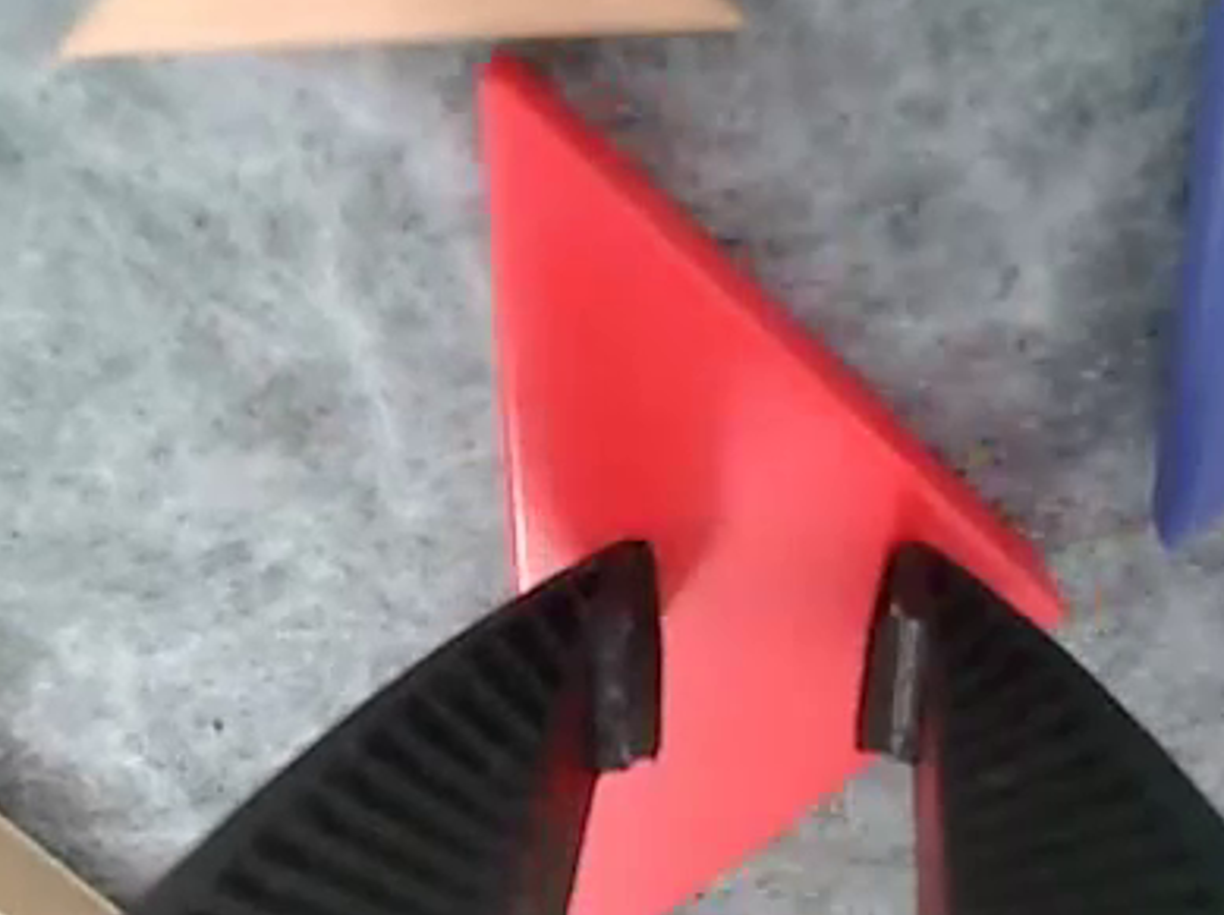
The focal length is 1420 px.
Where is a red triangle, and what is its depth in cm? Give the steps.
Pixel: (674, 413)
Edge pixels: (514, 522), (952, 476)
Size in pixels = √((952 − 514)² + (522 − 476)²) = 440 px
True size ≈ 3.9 cm
Distance = focal length × true size ÷ size in pixels = 1420 × 3.9 ÷ 440 = 12.6 cm
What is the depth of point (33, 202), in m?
0.118
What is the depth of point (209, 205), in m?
0.117
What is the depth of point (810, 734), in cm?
13.1
